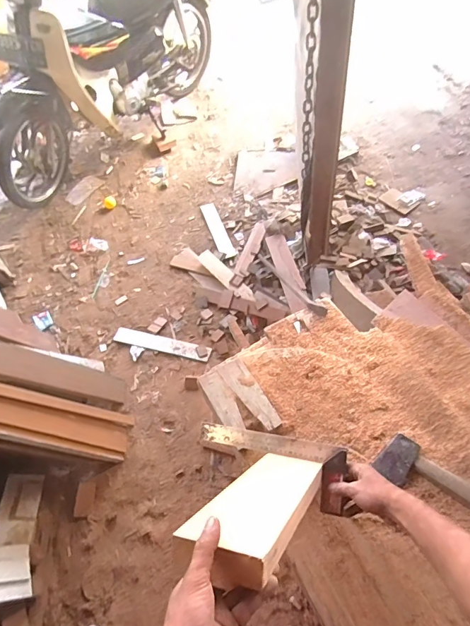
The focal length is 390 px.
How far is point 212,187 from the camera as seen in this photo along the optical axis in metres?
2.37

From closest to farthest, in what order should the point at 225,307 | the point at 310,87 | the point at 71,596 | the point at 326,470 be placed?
the point at 326,470
the point at 310,87
the point at 71,596
the point at 225,307

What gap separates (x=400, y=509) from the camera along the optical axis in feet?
1.91

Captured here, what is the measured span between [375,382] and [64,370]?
1.15 metres

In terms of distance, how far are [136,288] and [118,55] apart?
1298 mm

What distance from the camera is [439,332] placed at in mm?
950

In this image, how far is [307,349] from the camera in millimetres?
993

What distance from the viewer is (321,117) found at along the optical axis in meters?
1.19

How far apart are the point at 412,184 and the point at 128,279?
5.445 feet

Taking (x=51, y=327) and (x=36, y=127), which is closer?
(x=51, y=327)

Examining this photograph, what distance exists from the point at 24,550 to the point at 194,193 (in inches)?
74.40

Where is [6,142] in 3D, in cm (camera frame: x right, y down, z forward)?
(-110.3, -82.2, 195.7)

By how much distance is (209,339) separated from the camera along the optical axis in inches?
68.72

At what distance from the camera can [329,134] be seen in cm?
120.5

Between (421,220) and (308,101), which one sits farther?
(421,220)

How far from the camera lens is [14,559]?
122.3cm

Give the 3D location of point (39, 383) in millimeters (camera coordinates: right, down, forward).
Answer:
(-694, 253, 1416)

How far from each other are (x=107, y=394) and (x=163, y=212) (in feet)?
3.74

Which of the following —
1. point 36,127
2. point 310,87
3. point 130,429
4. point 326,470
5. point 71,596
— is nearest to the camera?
point 326,470

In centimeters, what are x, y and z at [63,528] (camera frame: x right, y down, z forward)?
(-61.5, 77.6, 140.9)

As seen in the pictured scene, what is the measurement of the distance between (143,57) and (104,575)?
8.412ft

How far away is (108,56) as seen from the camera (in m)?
2.14

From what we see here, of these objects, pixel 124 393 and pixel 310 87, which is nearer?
pixel 310 87
